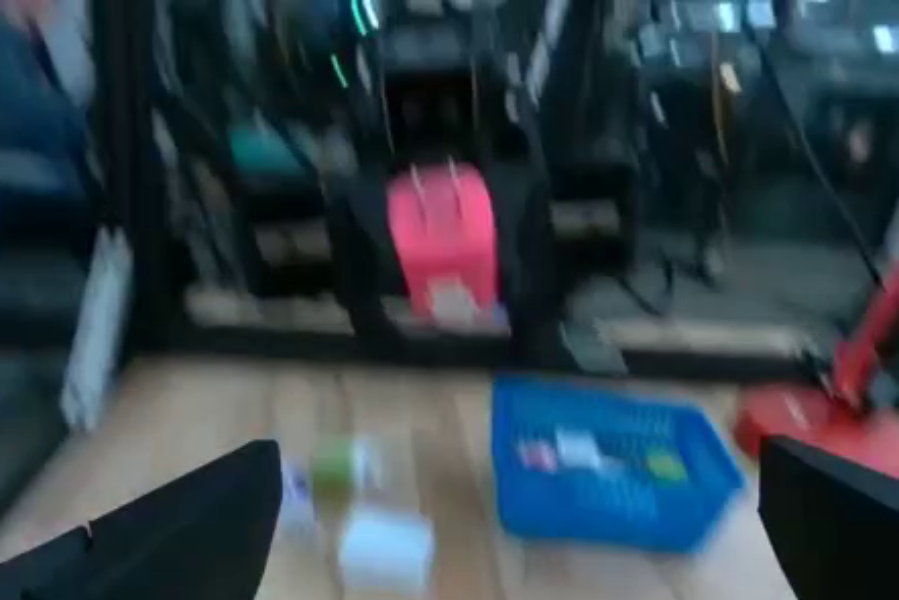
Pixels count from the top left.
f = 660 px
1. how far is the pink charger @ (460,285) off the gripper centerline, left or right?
Approximately 1.5 cm to the left.
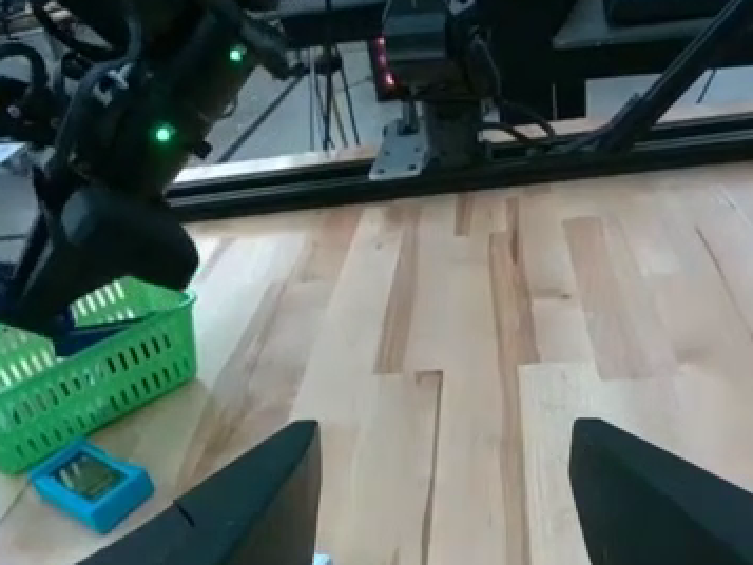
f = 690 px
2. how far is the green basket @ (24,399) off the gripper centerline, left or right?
Approximately 20.8 cm to the left.
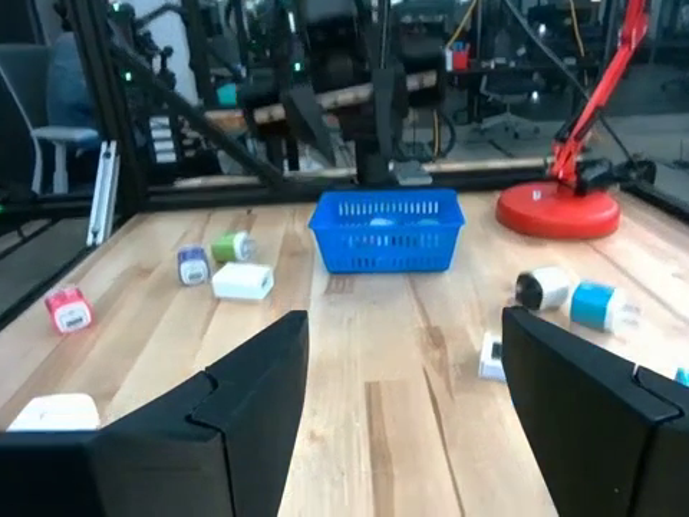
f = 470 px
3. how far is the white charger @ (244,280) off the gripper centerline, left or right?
Approximately 13.0 cm to the left.
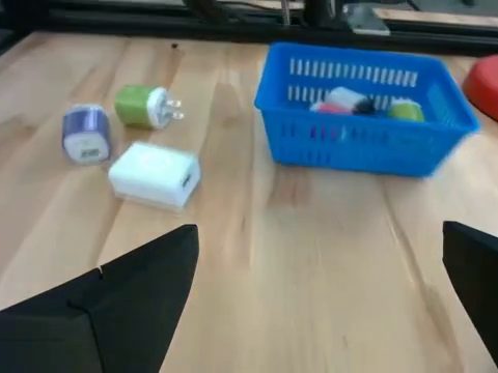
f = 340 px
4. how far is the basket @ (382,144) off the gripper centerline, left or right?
Approximately 5.0 cm to the right.
